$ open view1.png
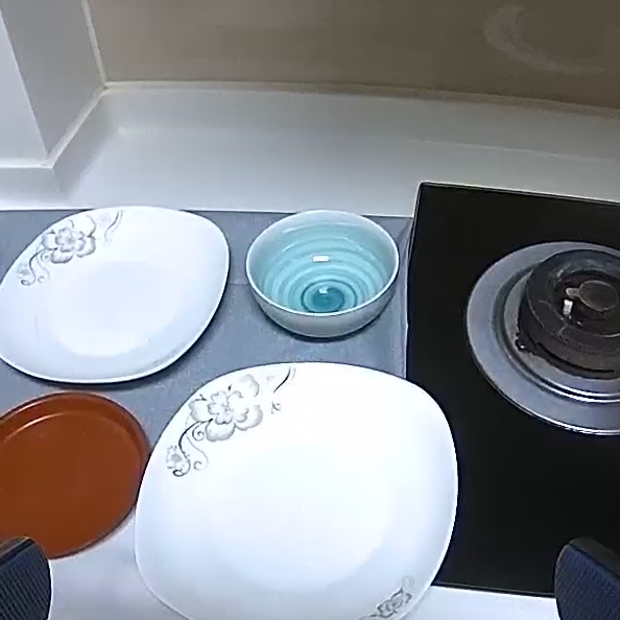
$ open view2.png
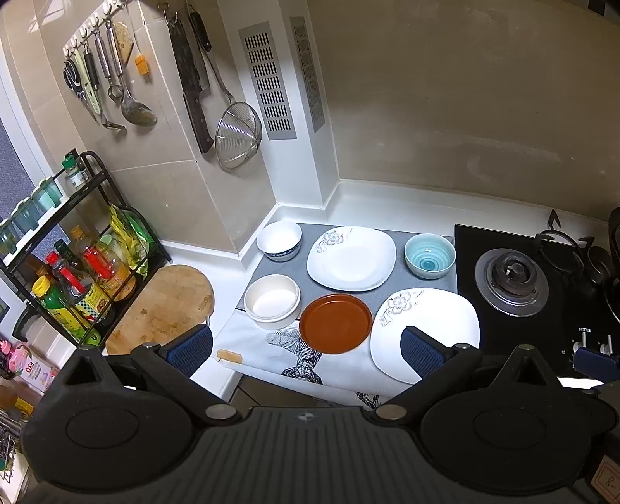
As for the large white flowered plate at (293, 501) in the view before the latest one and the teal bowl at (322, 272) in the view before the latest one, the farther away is the teal bowl.
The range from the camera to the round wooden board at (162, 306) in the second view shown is 27.1 inches.
